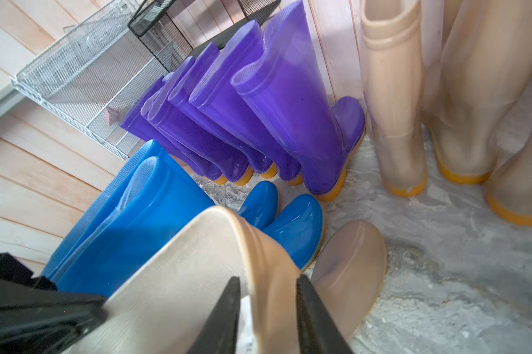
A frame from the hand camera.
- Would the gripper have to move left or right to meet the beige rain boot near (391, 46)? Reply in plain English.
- I'd say right.
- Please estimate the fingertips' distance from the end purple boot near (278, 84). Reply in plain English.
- 7.1 in, roughly.
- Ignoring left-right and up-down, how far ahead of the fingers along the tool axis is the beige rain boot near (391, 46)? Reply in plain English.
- About 4.0 in along the axis.
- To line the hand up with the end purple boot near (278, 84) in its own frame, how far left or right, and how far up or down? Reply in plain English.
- Move 0.3 in right and 2.9 in up.
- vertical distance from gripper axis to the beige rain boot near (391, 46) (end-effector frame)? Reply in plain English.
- Moving 4.0 in up aligns it.
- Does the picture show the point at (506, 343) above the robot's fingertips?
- No.
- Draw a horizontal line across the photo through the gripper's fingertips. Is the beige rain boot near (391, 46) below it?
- No.
